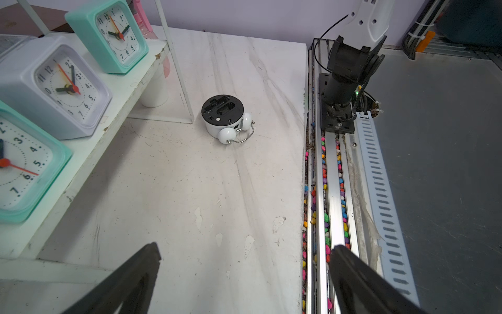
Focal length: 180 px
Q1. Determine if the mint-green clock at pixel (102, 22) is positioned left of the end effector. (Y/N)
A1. Y

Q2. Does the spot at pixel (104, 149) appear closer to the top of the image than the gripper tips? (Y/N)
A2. Y

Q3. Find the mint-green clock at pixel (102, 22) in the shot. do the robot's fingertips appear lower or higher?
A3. Lower

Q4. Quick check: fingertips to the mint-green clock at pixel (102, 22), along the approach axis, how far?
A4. About 167 mm

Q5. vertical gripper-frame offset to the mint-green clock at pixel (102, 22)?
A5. Up 122 mm

